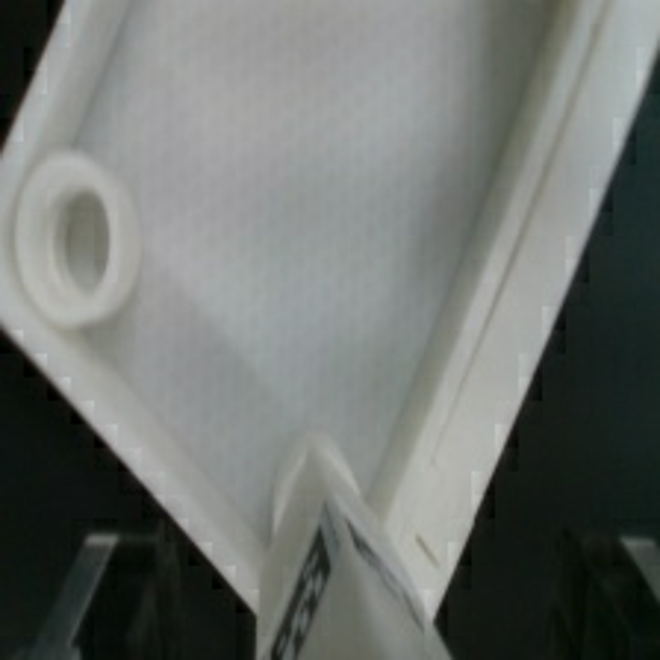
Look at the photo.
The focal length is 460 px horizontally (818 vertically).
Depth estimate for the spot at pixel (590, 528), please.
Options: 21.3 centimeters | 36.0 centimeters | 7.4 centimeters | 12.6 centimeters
21.3 centimeters
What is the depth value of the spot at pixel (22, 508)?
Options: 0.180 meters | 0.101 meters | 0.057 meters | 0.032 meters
0.180 meters
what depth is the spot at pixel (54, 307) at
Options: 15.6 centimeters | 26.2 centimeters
15.6 centimeters
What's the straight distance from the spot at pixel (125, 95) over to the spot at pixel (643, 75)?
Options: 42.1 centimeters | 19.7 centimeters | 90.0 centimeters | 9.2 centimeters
19.7 centimeters
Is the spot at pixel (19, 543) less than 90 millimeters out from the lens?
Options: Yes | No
No
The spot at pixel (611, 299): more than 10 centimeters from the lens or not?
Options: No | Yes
Yes
